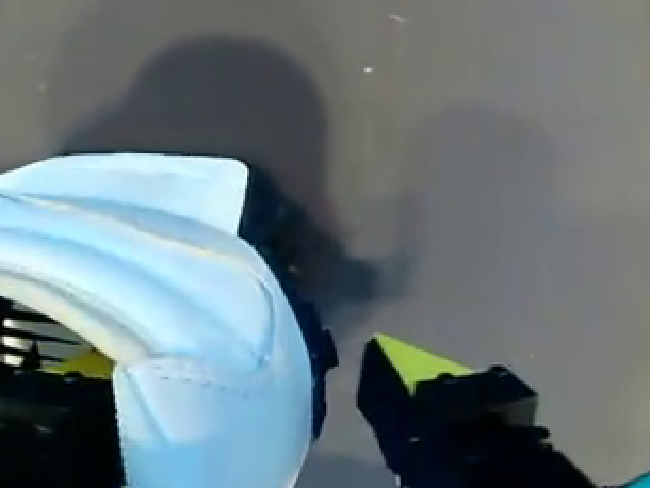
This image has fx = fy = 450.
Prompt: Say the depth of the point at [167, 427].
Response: 0.065m

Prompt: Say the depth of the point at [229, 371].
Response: 0.077m

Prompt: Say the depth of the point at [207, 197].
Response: 0.130m

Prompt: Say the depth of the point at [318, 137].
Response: 0.150m

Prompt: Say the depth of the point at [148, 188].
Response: 0.125m

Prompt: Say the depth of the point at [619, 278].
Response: 0.205m

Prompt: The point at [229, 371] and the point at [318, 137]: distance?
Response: 0.095m

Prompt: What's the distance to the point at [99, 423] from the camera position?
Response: 0.076m

